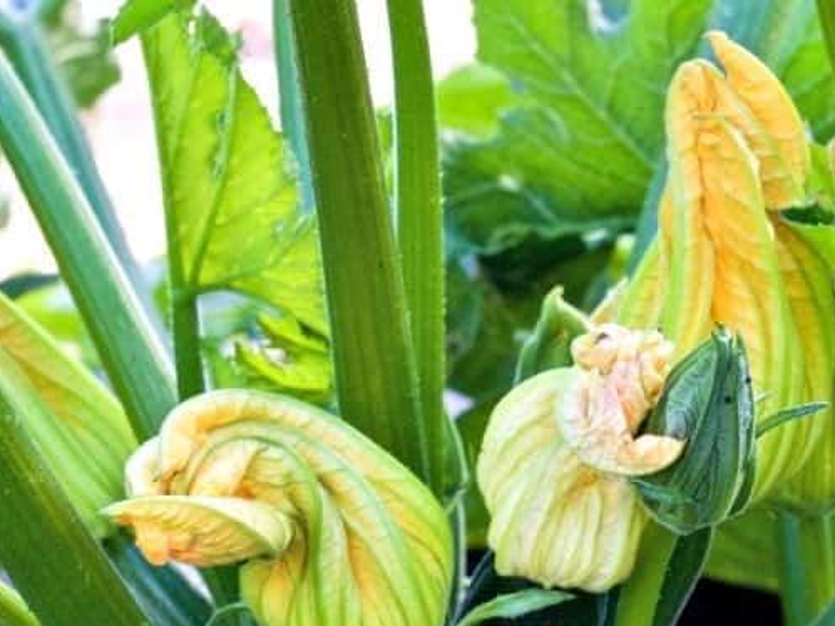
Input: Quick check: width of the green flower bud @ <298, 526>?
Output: roughly 6.0 centimetres
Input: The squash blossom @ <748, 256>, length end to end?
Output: roughly 14.4 centimetres
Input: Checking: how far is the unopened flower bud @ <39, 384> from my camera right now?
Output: roughly 104.3 centimetres
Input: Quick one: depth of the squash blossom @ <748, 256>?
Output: roughly 95.0 centimetres
